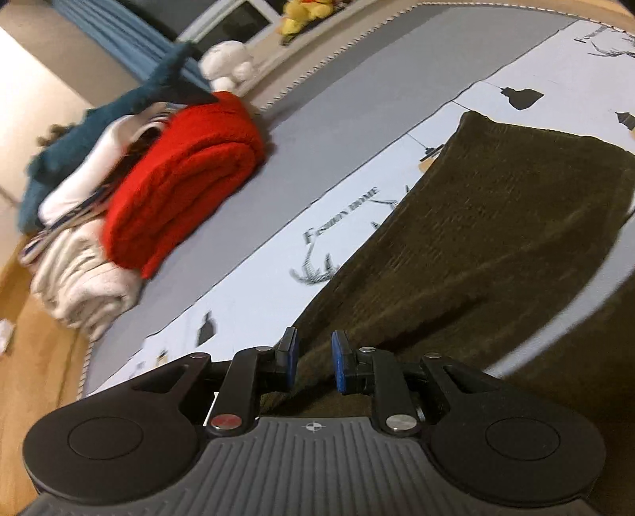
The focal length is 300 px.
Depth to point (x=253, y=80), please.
Approximately 96.9cm.
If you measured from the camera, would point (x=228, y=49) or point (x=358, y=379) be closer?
Point (x=358, y=379).
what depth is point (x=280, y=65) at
Approximately 95.1cm.
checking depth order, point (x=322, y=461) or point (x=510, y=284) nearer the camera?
Point (x=322, y=461).
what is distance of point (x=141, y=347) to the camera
Approximately 66.5cm.
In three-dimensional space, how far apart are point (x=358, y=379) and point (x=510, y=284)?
Approximately 18.1cm.
